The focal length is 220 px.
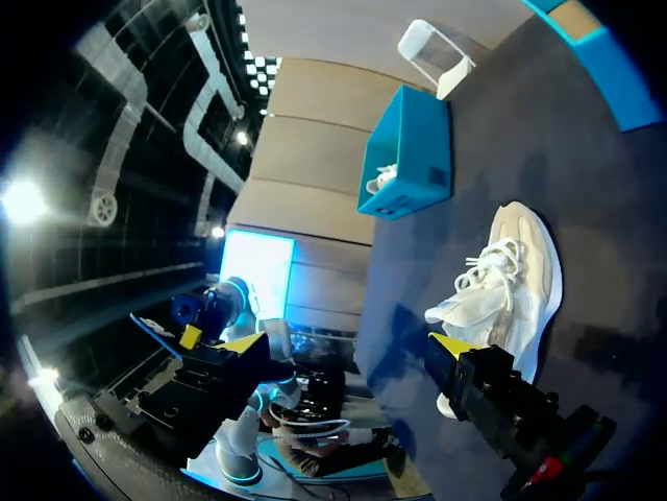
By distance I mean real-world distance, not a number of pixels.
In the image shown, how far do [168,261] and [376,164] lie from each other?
17.697ft

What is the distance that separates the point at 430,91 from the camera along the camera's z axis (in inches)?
58.17

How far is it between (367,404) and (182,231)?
5.524m

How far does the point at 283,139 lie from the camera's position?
2.145 m

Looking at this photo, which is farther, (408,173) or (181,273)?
(181,273)

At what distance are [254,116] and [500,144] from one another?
661.4 cm

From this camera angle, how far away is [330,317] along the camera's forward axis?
7.198 feet

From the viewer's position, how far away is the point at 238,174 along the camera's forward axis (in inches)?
219.71

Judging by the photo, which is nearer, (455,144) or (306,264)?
(455,144)

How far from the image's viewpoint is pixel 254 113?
483.5cm

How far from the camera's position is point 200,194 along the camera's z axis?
184.22 inches

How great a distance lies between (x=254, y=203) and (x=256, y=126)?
182.46 inches

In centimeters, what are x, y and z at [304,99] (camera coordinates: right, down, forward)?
(-49.4, -178.5, 199.7)

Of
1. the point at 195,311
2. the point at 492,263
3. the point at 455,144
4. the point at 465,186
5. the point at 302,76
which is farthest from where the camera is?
the point at 302,76

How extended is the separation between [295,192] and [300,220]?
1.307ft

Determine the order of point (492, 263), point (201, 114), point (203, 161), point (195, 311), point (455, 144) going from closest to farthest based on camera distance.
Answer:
point (492, 263), point (195, 311), point (455, 144), point (201, 114), point (203, 161)

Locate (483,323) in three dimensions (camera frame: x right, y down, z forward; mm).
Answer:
(124, 61, 168)

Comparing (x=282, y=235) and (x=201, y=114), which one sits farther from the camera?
(x=201, y=114)

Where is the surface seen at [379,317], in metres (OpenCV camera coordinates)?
(0.117, 0.225, 0.783)

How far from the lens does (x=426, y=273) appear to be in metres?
0.515

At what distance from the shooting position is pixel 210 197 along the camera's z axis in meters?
5.001

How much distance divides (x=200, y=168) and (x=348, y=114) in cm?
442.5

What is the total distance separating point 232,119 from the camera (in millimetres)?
4689
